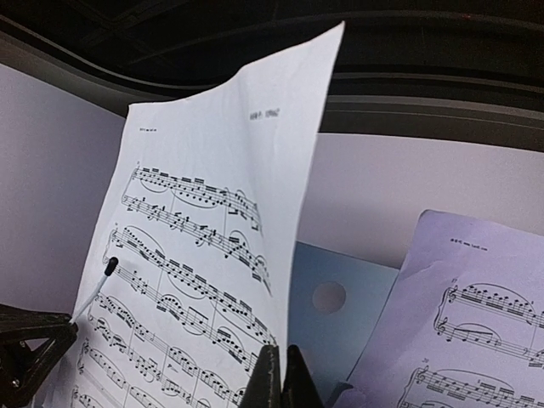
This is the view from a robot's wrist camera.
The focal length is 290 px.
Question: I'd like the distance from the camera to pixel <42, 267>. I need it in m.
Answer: 0.527

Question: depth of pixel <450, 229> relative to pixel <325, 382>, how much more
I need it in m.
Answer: 0.026

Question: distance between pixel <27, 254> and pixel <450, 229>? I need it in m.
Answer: 0.769

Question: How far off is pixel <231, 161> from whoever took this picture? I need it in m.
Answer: 0.147

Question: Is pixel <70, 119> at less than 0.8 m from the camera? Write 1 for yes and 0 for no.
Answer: 1

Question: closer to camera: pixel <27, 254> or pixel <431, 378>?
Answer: pixel <431, 378>

